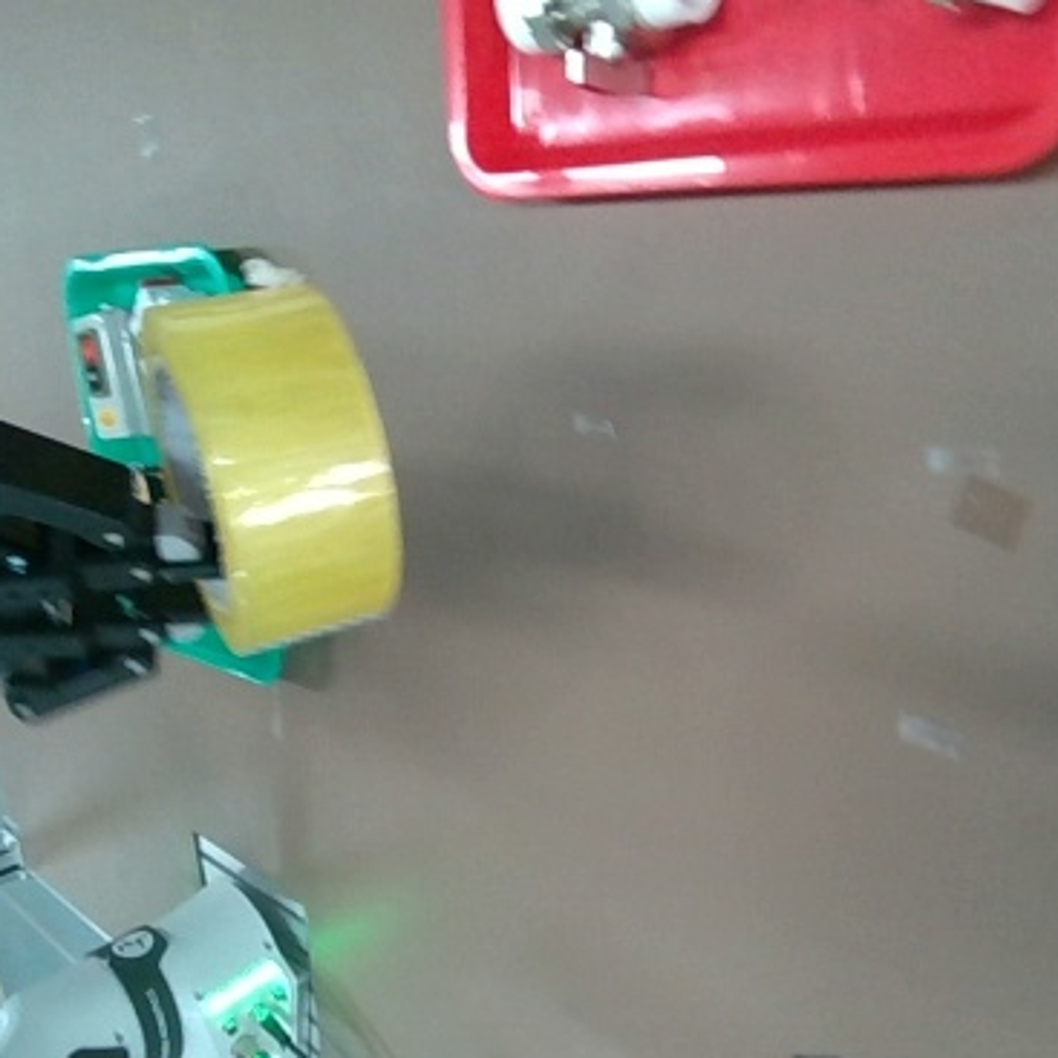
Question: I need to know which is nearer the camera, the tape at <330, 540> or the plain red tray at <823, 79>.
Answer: The tape.

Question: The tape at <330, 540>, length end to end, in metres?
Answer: Roughly 0.127m.

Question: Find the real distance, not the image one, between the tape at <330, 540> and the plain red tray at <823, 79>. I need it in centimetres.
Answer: Roughly 29.1cm.

